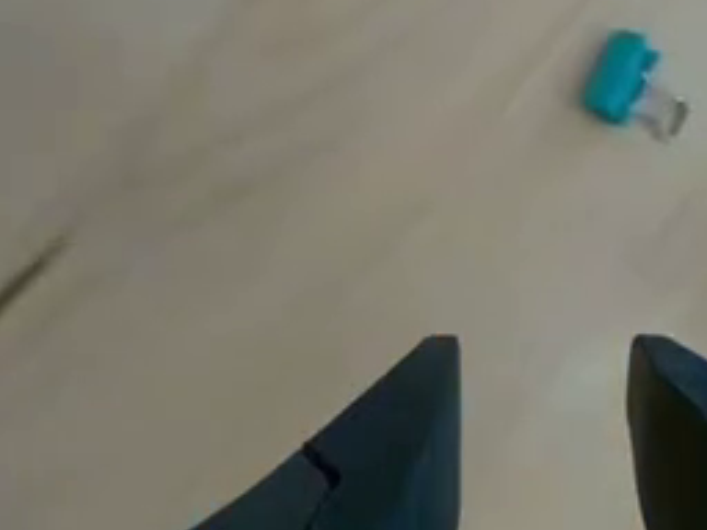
From the lens, point (316, 459) is about 3 inches away.
From where the picture was taken, point (285, 219) is about 6 inches away.
From where the picture was taken, point (633, 31) is about 6 inches away.
From the camera's viewpoint, the closer of point (189, 17) and point (564, 186) is point (189, 17).
The straight-line distance between point (633, 31) and point (316, 260) is 3 inches.
